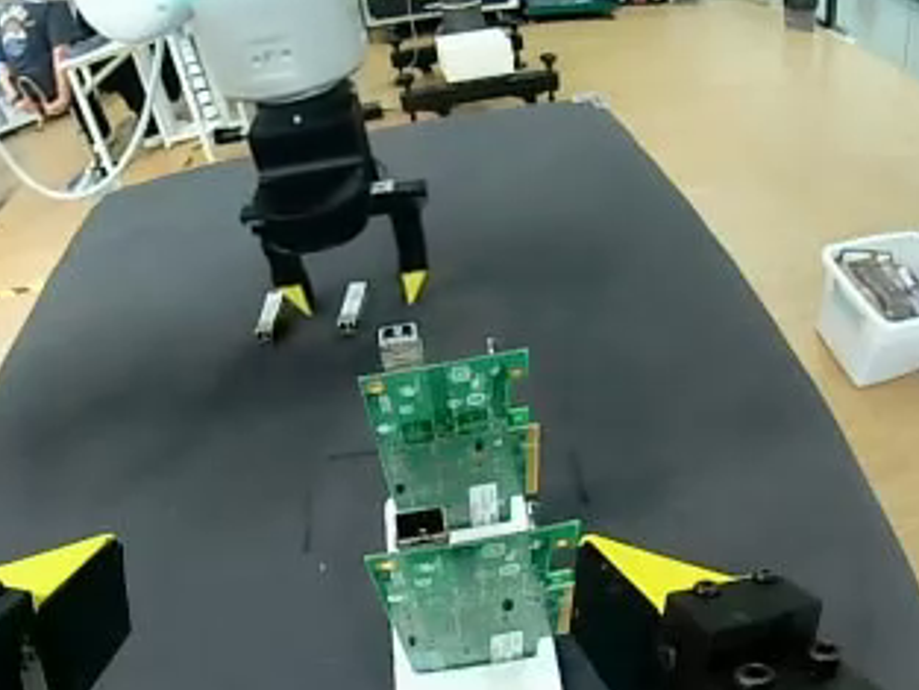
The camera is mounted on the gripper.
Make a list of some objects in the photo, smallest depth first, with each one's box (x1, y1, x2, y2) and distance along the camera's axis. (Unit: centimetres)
green circuit board: [367, 520, 581, 672], 19.9 cm
green circuit board: [358, 349, 540, 531], 25.5 cm

